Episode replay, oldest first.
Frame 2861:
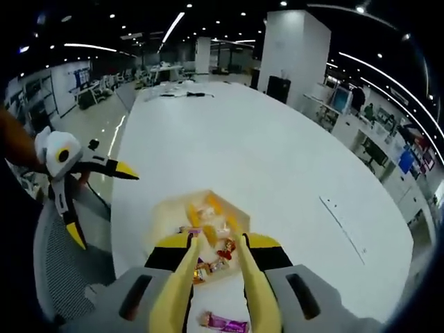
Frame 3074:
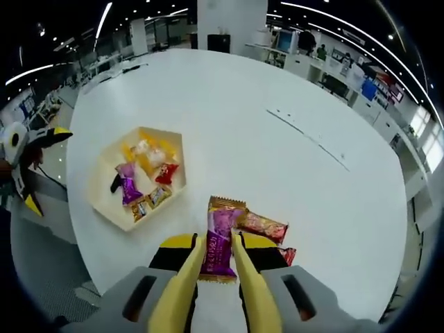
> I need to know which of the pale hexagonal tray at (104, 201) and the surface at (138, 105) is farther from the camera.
surface at (138, 105)
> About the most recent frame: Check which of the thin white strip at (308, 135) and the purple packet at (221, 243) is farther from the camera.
thin white strip
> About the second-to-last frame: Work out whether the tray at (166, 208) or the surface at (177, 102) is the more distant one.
surface at (177, 102)
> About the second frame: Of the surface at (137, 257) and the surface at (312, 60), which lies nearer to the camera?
surface at (137, 257)
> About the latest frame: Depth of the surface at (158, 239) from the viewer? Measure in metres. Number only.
0.19
